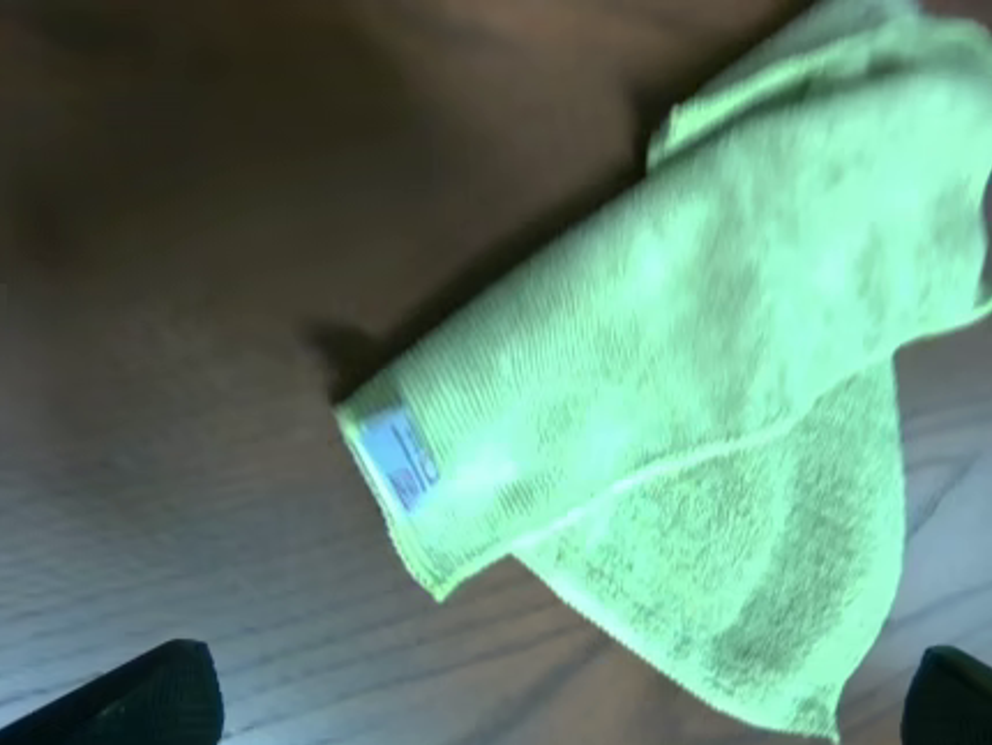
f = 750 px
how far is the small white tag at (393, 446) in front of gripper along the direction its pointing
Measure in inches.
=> 3.7
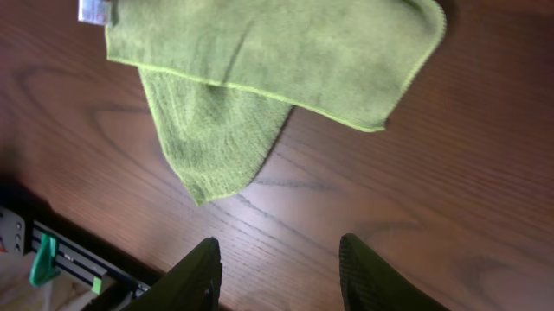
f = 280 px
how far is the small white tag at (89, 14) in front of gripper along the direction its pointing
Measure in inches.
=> 8.4
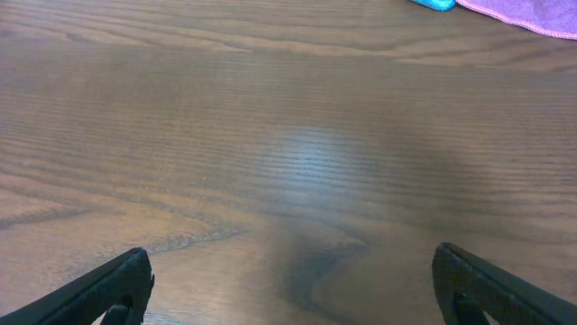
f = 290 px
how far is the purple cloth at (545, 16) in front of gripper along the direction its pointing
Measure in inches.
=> 10.1
